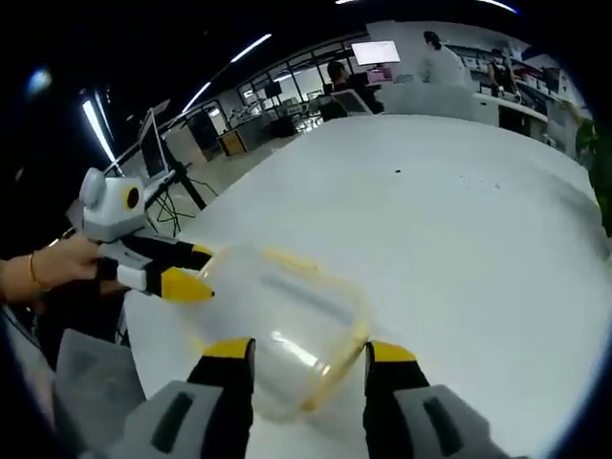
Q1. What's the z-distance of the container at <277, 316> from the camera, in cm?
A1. 19.6 centimetres

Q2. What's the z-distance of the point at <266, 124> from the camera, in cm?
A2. 426.2 centimetres

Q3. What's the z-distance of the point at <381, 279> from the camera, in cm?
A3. 21.1 centimetres

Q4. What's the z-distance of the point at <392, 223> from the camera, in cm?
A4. 26.4 centimetres

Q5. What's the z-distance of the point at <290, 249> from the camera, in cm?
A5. 29.6 centimetres

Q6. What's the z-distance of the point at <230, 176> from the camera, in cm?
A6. 319.6 centimetres

